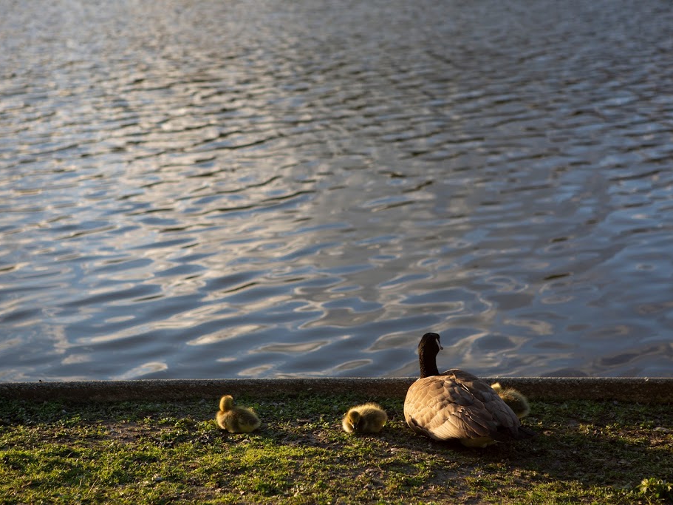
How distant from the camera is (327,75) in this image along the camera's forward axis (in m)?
25.9

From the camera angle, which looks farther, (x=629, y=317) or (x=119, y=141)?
(x=119, y=141)

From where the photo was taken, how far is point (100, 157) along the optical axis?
59.5 feet

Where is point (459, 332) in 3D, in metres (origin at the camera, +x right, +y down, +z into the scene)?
(1.44, 0.93, 9.92)

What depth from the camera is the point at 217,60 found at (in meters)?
30.1

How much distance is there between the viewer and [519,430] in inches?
233

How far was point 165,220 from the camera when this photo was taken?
46.2 feet

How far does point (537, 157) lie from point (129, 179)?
797 centimetres

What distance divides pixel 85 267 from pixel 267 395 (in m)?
5.81

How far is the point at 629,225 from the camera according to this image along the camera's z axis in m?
12.9

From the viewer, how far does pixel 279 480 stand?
577 centimetres

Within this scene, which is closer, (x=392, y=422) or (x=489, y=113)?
(x=392, y=422)

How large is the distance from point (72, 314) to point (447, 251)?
17.3ft

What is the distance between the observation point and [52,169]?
1730cm

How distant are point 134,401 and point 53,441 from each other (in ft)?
2.90

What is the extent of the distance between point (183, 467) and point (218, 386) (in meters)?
1.40

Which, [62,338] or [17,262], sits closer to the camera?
[62,338]

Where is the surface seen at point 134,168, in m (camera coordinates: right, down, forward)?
(-4.13, -1.71, 17.32)

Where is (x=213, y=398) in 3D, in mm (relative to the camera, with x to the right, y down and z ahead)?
(-1070, 1269, 7377)

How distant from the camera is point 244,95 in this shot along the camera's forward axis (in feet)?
78.0

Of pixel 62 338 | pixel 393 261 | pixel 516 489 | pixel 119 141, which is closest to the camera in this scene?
pixel 516 489

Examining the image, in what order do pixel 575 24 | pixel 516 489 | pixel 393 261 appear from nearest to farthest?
pixel 516 489, pixel 393 261, pixel 575 24

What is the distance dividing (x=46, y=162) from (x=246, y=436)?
12992 millimetres
